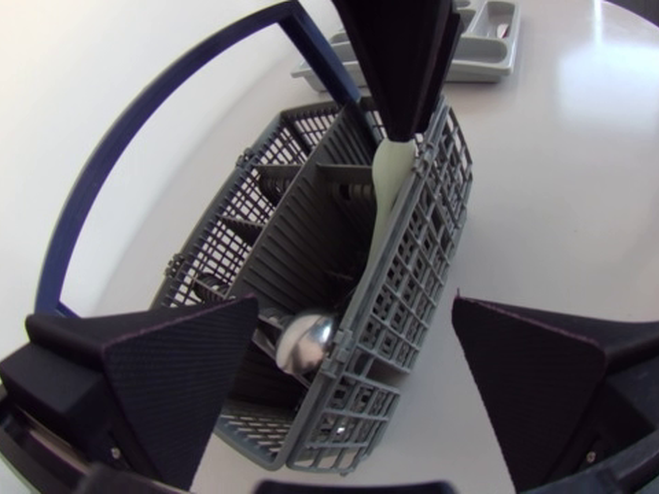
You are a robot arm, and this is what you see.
So how far away from us is point (265,464) in this picture? 10.1 cm
I'd like the distance from the camera to the metal spoon @ (301,340). 13.3 cm
How far into the scene is the pale green utensil @ (391,179), counting from the camera? 16.1 cm
Find the distance between point (408,480) and the pale green utensil @ (391,179). 19.9 cm
Quick one: depth of point (191,62)? 11.1 cm
Work out how far point (408,480) is from the camera's viewpoint. 16.5 cm
